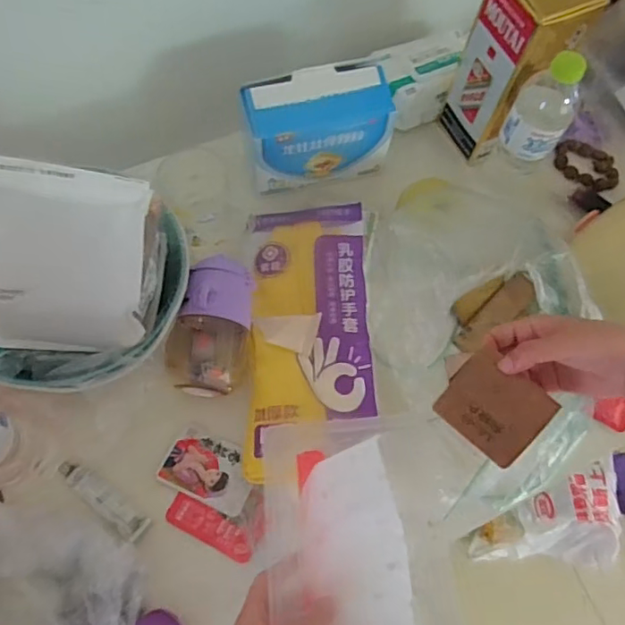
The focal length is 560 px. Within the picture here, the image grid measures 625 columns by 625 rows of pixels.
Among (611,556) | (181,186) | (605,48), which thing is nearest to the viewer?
(181,186)

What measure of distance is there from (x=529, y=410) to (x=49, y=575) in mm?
430

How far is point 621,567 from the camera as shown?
44.77 inches

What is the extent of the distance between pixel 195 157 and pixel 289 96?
5.26 inches

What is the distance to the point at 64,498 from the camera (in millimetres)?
583

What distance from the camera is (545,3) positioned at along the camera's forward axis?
58.4 centimetres

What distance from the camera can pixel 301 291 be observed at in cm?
64.0

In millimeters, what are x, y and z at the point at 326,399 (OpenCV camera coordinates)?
(15, 91, 591)

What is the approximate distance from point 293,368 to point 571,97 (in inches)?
15.76

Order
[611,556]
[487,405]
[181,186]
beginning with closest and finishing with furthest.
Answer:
[487,405] → [181,186] → [611,556]

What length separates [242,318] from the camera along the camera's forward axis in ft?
2.014

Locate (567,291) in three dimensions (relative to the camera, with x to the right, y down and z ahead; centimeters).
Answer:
(22.8, -1.8, 50.1)

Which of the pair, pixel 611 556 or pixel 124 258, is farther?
pixel 611 556

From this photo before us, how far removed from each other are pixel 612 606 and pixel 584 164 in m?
0.925

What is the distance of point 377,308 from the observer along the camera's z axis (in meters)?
0.621

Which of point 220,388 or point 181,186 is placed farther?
point 181,186

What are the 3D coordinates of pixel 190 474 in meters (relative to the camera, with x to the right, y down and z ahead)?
(-0.128, 0.171, 0.593)

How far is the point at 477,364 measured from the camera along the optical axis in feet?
1.466

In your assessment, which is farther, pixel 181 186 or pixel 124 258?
pixel 181 186

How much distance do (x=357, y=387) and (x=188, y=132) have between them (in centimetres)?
46.1

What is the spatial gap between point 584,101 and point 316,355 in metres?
0.550

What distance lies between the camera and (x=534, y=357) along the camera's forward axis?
0.425m

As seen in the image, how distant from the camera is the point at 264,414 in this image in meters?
0.584
